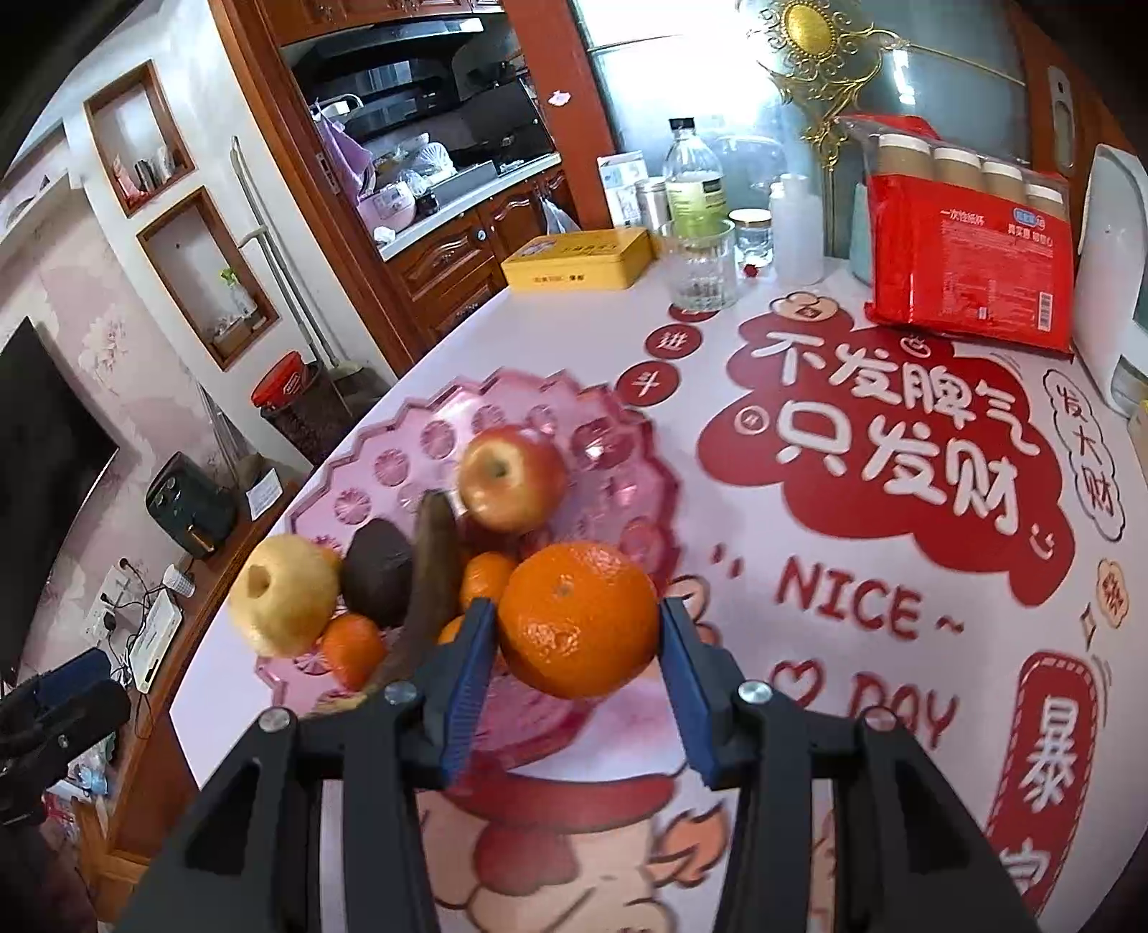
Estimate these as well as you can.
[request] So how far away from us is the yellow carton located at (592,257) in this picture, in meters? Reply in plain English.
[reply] From the lens, the yellow carton located at (592,257) is about 0.47m away.
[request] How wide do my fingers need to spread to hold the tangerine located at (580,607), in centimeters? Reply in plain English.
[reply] The span of the tangerine located at (580,607) from edge to edge is 4cm.
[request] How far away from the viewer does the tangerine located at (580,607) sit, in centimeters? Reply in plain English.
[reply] From where the picture was taken, the tangerine located at (580,607) is about 10cm away.
